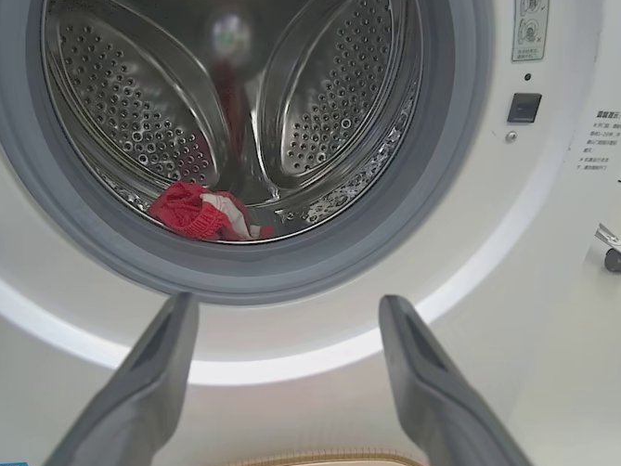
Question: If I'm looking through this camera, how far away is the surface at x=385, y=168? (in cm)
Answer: 37.3cm

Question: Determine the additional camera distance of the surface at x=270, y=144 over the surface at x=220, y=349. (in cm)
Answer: 26.6cm

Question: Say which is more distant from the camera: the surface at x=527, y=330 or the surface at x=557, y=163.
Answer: The surface at x=527, y=330

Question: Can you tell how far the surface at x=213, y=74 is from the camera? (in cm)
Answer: 61.7cm

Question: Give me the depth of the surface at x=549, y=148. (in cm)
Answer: 33.8cm

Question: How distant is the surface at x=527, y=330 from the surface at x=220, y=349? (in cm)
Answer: 28.0cm

